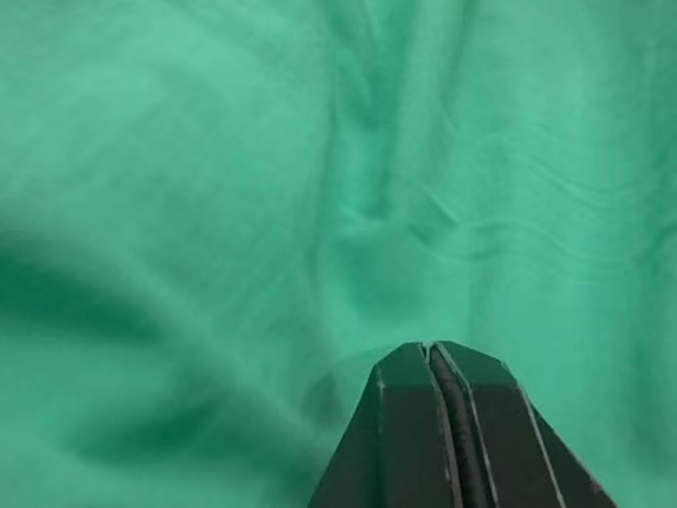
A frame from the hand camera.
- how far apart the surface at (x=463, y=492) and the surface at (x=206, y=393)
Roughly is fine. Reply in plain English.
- The surface at (x=206, y=393) lies at a distance from the surface at (x=463, y=492) of about 4 centimetres.
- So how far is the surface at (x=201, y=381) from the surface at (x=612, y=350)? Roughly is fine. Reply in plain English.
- The distance from the surface at (x=201, y=381) to the surface at (x=612, y=350) is 6 centimetres.
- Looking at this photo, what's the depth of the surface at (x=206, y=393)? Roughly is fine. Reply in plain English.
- In this image, the depth of the surface at (x=206, y=393) is roughly 8 centimetres.
